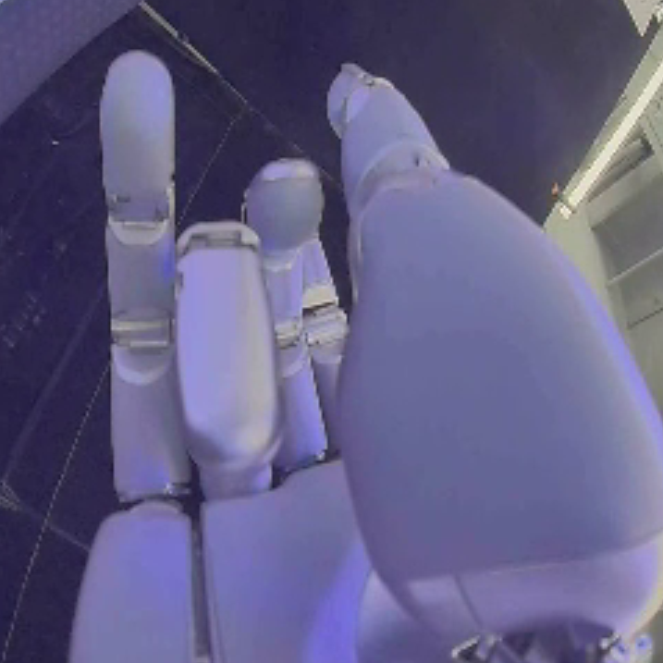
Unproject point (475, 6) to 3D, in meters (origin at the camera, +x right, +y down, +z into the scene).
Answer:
(0.352, -0.650, 0.737)

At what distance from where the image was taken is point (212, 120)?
0.84 meters

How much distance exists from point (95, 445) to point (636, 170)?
3580 mm

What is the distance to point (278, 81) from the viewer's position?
850mm

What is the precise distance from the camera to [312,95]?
2.867 ft

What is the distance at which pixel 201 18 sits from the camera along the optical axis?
749 mm

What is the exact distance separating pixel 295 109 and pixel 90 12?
71.2 centimetres

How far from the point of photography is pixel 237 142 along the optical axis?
0.88 m

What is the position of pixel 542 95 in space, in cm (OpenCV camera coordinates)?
(59.7, -52.6, 85.4)

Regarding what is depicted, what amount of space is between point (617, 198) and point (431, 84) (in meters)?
2.69

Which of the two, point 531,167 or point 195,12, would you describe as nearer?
point 195,12

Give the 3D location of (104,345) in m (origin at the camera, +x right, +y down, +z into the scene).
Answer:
(-0.436, 0.038, 0.664)

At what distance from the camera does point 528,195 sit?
1020mm

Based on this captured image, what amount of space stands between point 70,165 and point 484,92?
1.01 m

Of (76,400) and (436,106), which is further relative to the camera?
(436,106)

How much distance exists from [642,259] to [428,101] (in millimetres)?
2503

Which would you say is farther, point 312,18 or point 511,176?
point 511,176

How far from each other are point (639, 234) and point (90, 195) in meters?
3.33

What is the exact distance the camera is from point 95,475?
0.64 m

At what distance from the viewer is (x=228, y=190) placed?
2.831 feet

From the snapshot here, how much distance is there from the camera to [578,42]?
766 millimetres
